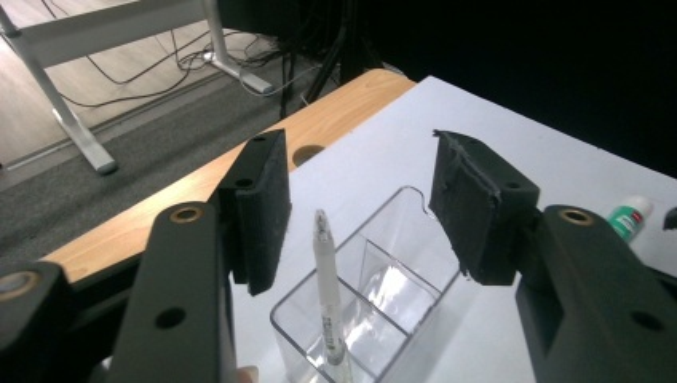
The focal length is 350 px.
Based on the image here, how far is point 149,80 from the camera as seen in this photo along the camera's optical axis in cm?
166.4

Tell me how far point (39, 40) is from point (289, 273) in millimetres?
1431

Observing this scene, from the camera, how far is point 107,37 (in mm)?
1323

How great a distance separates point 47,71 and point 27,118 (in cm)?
39.7

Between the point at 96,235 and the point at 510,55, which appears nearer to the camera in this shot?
the point at 96,235

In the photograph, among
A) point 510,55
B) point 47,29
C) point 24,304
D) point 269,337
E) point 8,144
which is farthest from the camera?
point 8,144

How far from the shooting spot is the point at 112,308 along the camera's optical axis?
0.068 meters

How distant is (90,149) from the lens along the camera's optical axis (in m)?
1.261

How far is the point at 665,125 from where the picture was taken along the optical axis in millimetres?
857

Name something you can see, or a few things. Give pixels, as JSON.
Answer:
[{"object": "clear compartmented box", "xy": [391, 280]}, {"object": "slim pen", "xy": [328, 297]}]

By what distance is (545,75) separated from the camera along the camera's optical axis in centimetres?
97.9

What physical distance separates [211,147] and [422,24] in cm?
90.2

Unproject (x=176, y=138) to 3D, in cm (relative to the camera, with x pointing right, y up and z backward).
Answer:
(-65.4, 21.7, -139.4)

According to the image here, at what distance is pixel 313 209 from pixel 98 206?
1103mm

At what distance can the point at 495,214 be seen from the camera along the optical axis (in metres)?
0.084

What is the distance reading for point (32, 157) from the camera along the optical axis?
49.80 inches

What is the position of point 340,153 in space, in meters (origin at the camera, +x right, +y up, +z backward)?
(0.003, 0.045, -0.410)

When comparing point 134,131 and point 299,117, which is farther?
point 134,131
